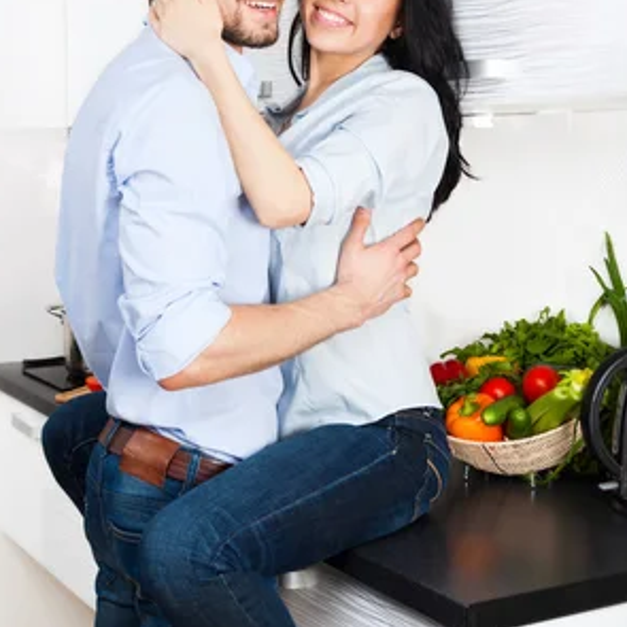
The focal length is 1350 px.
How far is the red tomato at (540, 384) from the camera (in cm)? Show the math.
Edge pixels: (522, 396), (558, 372)
Actual span ≈ 6.6 cm
Span in the image = √((558 - 522)² + (396 - 372)²) = 43 px
Depth = focal length · actual span / span in the image = 1350 · 6.6 / 43 = 207.2 cm
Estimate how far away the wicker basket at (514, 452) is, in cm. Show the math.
Edge pixels: (452, 456), (581, 437)
Actual span ≈ 19.5 cm
Span in the image = √((581 - 452)² + (456 - 437)²) = 130 px
Depth = focal length · actual span / span in the image = 1350 · 19.5 / 130 = 202.5 cm
